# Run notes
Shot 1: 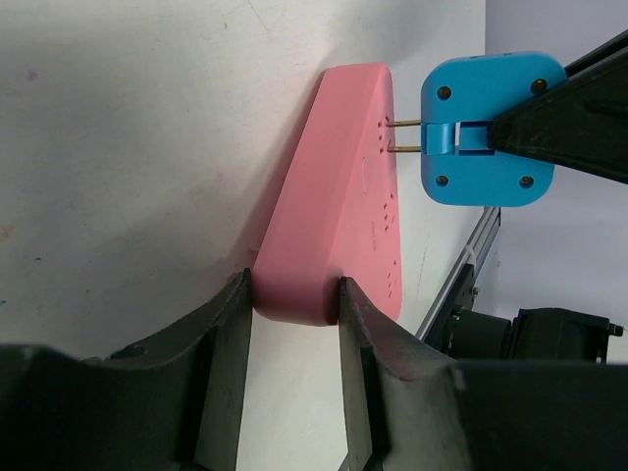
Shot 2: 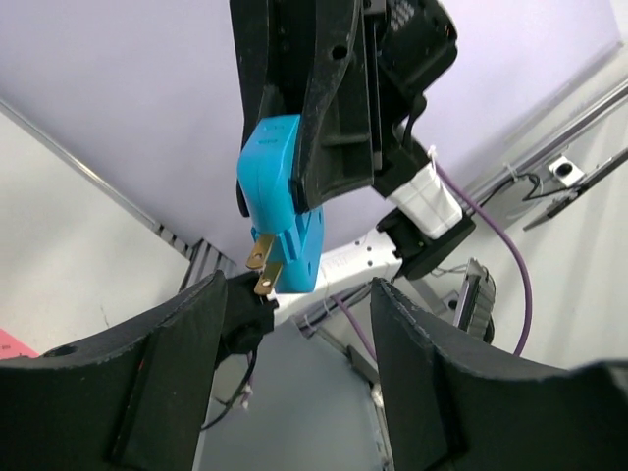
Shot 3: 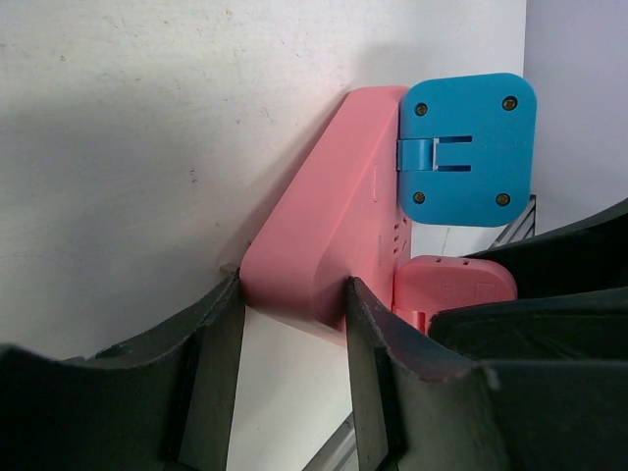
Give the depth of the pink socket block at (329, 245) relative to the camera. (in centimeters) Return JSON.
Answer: {"result_cm": 13.3}
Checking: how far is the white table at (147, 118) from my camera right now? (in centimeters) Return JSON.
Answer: {"result_cm": 12.7}
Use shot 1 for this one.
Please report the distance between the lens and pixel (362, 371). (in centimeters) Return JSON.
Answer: {"result_cm": 7.5}
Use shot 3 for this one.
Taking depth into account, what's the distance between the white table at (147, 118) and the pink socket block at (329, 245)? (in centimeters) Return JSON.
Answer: {"result_cm": 7.4}
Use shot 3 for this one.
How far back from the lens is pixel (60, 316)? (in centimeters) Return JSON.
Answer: {"result_cm": 11.5}
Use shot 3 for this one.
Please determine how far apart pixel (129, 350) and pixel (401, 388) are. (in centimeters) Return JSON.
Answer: {"result_cm": 5.3}
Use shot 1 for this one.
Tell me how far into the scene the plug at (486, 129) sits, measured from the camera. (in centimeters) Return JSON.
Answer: {"result_cm": 16.3}
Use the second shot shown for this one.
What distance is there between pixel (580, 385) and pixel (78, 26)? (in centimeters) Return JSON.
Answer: {"result_cm": 75.1}
